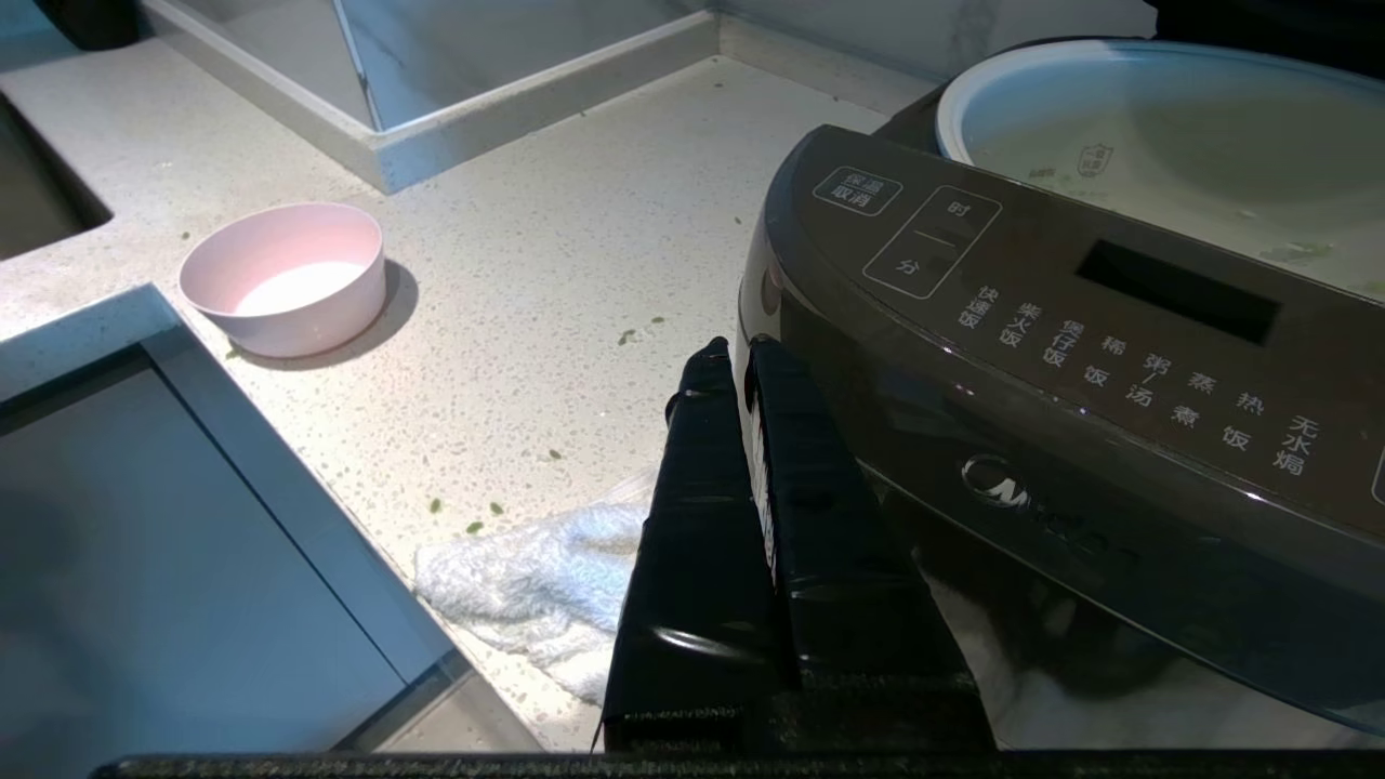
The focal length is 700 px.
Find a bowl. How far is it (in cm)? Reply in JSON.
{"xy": [281, 277], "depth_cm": 47.8}
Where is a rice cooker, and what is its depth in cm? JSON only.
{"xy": [1065, 285], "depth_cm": 16.7}
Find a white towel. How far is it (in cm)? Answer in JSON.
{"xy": [526, 585], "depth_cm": 30.0}
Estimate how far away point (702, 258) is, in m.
0.511
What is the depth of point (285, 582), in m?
0.738
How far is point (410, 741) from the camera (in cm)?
104.1
